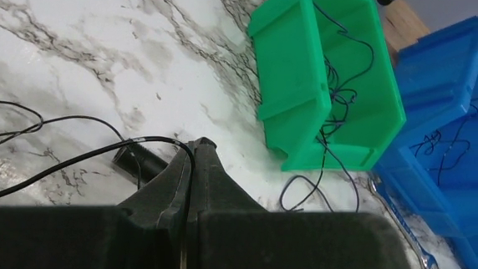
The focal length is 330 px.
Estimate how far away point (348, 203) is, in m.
0.348
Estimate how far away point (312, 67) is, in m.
0.256
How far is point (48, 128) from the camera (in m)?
0.208
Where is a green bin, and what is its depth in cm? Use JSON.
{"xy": [292, 36], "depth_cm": 28.3}
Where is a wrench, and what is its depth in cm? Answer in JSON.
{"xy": [426, 260], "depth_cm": 39.3}
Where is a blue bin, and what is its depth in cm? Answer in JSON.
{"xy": [436, 72], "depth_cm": 37.8}
